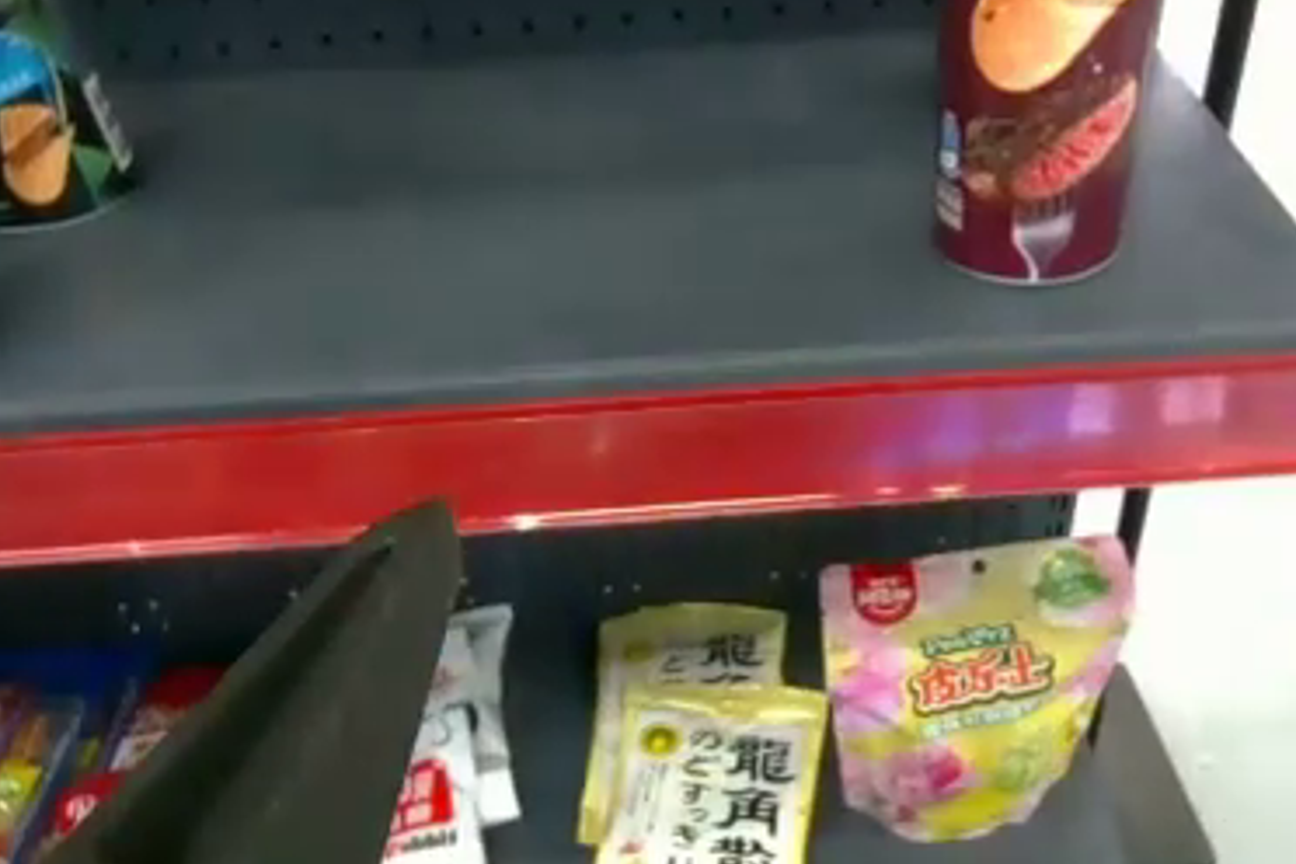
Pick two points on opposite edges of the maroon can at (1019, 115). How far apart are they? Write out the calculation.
Physical size ≈ 6.0 cm
Edge pixels: (941, 112), (1133, 120)
Size in pixels = sqrt((1133 - 941)^2 + (120 - 112)^2) = 192 px
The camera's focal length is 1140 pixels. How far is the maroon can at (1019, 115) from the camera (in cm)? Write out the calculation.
Depth = focal length * physical size / size in pixels = 1140 * 6.0 / 192 = 35.6 cm
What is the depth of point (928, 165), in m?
0.465
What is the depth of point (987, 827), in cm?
75.9
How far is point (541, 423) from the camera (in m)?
0.347
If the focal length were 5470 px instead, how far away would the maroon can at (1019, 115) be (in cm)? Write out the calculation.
Depth = focal length * physical size / size in pixels = 5470 * 6.0 / 192 = 170.9 cm
